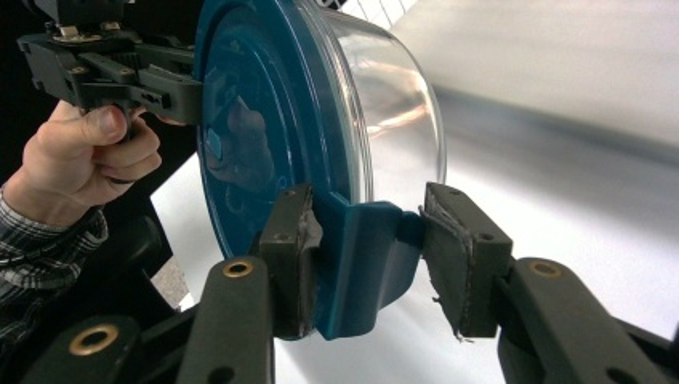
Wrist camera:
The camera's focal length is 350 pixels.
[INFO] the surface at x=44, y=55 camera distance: 19.2 cm
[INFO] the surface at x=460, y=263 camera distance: 7.7 cm
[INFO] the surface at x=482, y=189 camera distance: 25.2 cm
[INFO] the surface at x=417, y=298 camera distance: 23.2 cm
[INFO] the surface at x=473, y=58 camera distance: 31.2 cm
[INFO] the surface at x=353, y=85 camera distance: 10.2 cm
